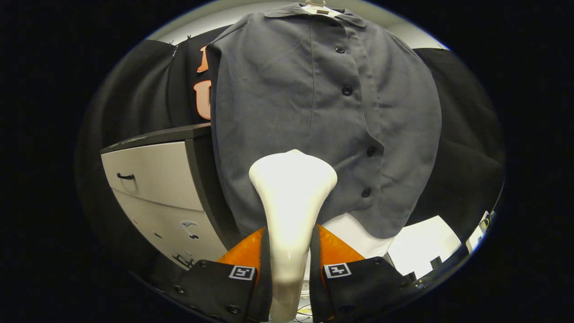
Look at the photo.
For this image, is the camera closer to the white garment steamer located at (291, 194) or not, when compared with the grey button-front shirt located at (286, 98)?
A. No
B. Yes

B. Yes

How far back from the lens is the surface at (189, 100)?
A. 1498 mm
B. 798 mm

B. 798 mm

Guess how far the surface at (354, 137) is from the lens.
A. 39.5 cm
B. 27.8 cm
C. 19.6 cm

C. 19.6 cm

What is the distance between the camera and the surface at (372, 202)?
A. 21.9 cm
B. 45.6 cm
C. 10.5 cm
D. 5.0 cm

A. 21.9 cm

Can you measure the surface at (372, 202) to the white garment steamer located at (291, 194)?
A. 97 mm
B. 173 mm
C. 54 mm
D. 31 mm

B. 173 mm

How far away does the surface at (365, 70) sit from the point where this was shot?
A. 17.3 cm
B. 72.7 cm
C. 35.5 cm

A. 17.3 cm

